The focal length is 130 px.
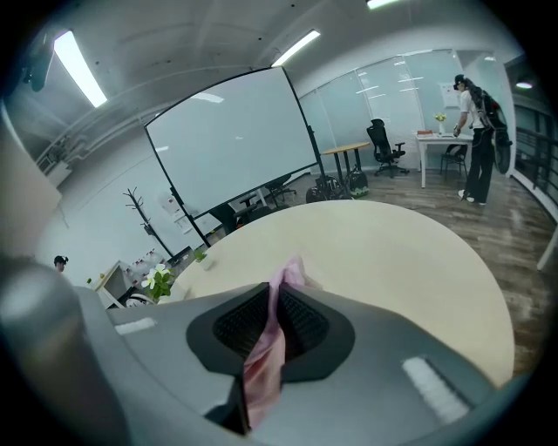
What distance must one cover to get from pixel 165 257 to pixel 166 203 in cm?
110.8

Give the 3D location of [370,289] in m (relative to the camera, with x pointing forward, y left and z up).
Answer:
(0.204, -0.179, -0.135)

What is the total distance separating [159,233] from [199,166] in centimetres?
223.6

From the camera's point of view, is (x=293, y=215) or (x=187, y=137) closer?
(x=293, y=215)

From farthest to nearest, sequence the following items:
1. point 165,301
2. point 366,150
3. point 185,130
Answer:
point 366,150 → point 185,130 → point 165,301

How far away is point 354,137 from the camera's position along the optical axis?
2560 mm

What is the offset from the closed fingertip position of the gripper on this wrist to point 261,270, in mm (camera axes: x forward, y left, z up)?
(261, 38, -97)

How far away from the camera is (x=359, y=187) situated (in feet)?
5.914

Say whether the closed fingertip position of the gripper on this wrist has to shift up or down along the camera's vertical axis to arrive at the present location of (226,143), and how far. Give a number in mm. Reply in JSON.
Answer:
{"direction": "up", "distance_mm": 602}

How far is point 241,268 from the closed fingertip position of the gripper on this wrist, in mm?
334

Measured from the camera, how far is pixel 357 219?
393mm

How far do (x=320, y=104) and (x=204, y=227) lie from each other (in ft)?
13.582

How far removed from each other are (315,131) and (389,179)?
7.643 feet

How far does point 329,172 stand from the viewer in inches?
142.63

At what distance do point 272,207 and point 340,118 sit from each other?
8.992 feet

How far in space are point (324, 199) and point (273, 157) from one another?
40.40 inches

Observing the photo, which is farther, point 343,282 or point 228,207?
point 228,207

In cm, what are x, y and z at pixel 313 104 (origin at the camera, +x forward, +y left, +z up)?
(274.8, -96.5, 300.4)

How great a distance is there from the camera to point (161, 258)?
2083mm

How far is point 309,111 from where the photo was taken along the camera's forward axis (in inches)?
116.10

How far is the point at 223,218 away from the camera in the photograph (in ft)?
4.237

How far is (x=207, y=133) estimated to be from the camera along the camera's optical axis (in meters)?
0.779

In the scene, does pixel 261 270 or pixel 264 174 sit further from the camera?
pixel 264 174

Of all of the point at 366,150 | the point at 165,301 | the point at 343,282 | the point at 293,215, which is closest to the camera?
the point at 343,282

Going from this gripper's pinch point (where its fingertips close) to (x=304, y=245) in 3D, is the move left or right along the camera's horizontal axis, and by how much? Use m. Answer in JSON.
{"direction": "right", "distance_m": 0.093}

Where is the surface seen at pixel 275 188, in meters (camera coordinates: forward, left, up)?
(2.973, 0.017, 0.704)

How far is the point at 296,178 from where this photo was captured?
419.9 centimetres
